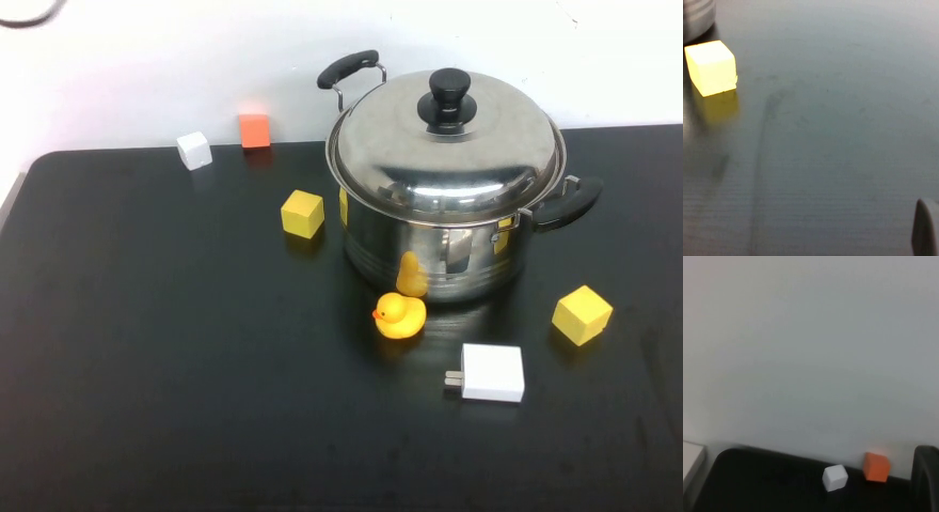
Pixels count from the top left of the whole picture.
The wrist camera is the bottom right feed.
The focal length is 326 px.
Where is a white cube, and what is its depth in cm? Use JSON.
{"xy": [835, 477], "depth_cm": 57.2}
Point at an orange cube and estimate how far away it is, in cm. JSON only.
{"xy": [876, 467], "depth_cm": 60.0}
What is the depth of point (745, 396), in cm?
58.0
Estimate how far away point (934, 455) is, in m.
0.100
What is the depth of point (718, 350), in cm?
53.0
